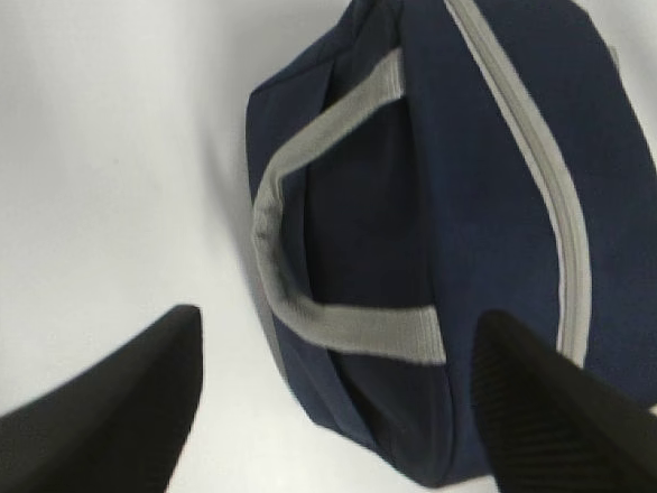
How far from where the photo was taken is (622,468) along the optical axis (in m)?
0.066

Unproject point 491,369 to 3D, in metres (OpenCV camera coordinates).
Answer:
(0.032, 0.024, 0.110)

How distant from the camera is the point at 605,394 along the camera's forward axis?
0.086 metres

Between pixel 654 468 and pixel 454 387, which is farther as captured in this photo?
pixel 454 387

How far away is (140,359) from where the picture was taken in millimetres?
92

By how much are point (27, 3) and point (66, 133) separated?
0.092 m

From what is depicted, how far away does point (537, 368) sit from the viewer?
0.304ft

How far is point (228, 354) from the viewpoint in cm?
38.0

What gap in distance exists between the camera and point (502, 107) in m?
0.206

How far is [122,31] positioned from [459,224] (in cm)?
30.0

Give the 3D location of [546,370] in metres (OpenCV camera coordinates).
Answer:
(0.036, 0.020, 0.092)

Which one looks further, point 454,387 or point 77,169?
point 77,169

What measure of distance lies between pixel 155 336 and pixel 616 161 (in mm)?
200

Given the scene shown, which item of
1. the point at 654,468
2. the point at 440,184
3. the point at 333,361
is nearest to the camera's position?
the point at 654,468

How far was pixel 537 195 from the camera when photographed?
0.207 metres

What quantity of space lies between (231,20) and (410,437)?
1.043ft

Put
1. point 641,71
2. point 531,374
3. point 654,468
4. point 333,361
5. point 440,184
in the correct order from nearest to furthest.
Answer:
point 654,468, point 531,374, point 440,184, point 333,361, point 641,71

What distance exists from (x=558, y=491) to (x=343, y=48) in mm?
213

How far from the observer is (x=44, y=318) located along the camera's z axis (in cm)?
35.2

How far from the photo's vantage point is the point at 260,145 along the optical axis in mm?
333

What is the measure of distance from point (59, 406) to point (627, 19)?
1.884 ft

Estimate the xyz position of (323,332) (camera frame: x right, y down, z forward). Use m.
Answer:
(-0.002, 0.042, 0.269)

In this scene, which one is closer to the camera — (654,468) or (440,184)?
(654,468)
